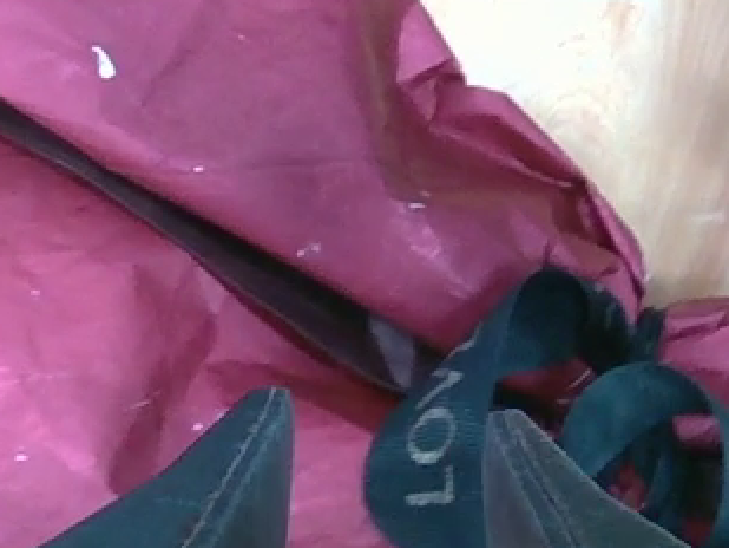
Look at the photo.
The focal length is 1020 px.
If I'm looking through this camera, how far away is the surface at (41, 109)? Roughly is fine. Approximately 18 cm.
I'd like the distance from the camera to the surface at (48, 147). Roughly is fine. Approximately 19 cm.
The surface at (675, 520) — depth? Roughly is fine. Approximately 19 cm.
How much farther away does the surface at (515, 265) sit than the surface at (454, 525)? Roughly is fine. Approximately 3 cm.
